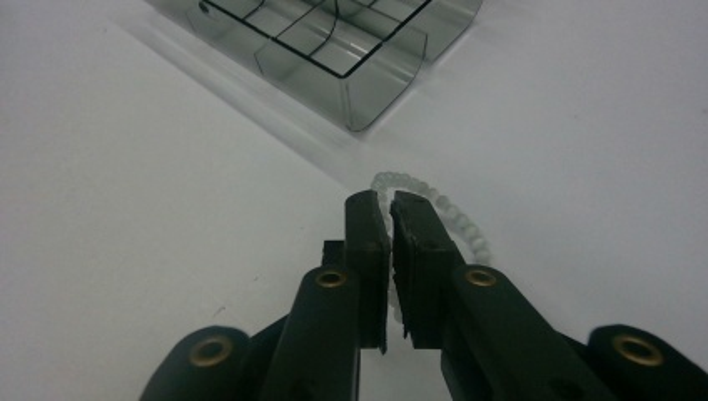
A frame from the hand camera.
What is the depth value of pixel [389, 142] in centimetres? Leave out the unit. 18.0
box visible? yes
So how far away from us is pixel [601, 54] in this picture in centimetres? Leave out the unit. 19.7
